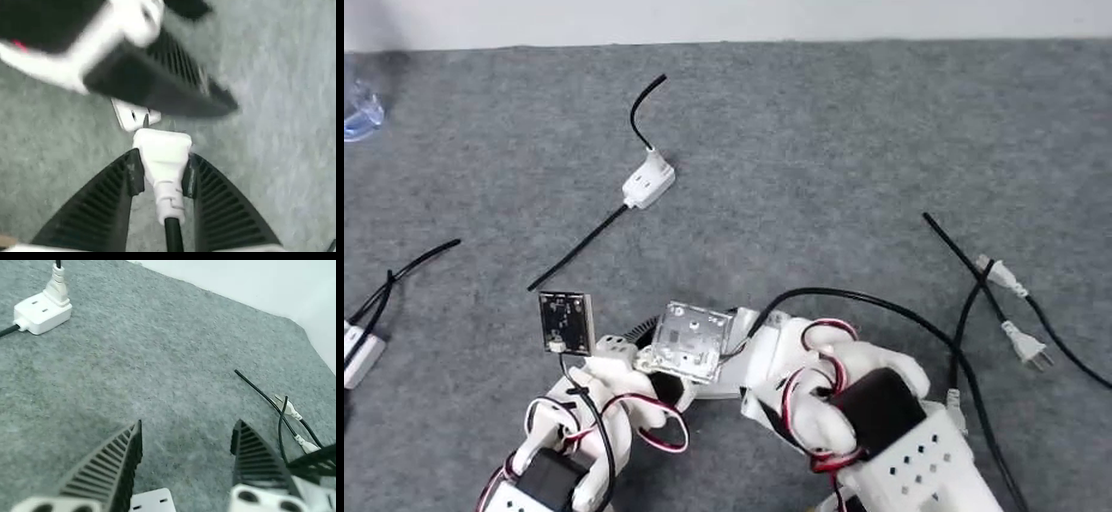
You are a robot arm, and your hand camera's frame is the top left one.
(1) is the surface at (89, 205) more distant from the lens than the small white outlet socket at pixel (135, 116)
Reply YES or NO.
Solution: NO.
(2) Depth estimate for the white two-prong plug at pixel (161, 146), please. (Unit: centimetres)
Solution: 12.5 centimetres from the camera.
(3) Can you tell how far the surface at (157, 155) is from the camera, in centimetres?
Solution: Its depth is about 12.2 centimetres.
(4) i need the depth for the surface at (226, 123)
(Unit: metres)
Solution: 0.252 metres, roughly.
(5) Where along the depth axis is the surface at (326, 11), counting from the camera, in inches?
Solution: 10.8 inches, roughly.
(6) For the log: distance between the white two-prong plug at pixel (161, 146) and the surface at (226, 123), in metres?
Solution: Best guess: 0.139 metres.
